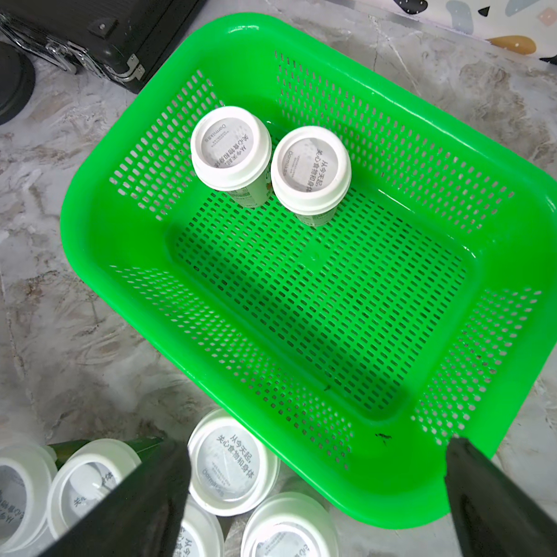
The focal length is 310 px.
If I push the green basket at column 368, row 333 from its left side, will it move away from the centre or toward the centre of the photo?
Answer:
away from the centre
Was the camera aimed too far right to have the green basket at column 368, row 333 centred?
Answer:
no
